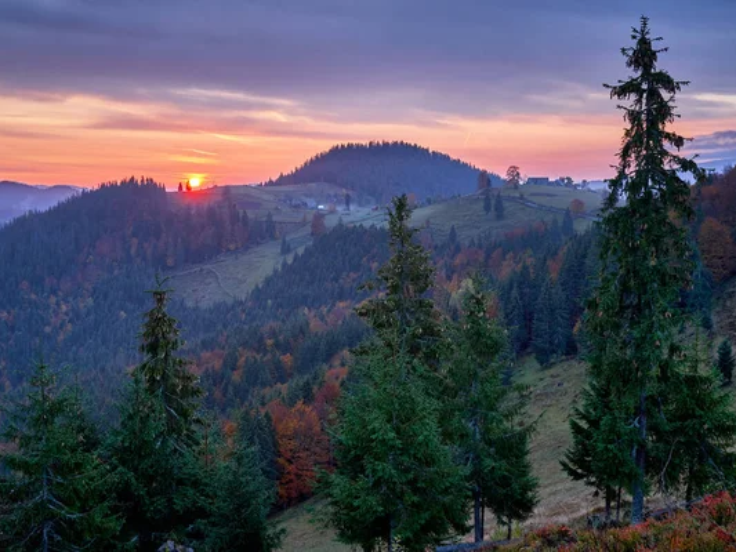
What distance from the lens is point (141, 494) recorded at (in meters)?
19.4

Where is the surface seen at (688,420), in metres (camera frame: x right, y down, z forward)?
(11.09, 5.01, 17.78)

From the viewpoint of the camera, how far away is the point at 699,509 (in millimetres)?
10960

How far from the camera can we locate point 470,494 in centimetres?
1828

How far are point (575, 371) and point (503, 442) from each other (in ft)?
152

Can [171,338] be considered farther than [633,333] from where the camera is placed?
Yes

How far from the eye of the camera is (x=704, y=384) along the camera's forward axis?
17450 millimetres

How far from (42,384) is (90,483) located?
3.76m

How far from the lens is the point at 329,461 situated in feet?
215

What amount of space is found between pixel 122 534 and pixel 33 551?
12.3 feet

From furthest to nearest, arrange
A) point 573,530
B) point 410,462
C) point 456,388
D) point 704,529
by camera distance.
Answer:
point 456,388
point 410,462
point 573,530
point 704,529

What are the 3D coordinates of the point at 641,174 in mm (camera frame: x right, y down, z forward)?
(8585, -3185, 16088)

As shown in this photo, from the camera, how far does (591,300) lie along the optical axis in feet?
57.4

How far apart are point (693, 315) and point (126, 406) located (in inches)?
827

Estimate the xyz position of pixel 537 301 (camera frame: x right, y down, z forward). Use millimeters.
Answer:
(25930, 3936, 77791)

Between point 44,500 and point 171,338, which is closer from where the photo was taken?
point 44,500

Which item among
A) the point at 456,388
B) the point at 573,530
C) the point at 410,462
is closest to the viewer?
the point at 573,530

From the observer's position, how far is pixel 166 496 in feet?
67.5

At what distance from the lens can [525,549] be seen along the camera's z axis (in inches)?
464

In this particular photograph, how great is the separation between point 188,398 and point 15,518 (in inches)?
314

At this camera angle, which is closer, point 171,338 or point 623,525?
point 623,525

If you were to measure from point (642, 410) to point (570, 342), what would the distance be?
187ft

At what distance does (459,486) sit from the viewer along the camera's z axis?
16922 millimetres
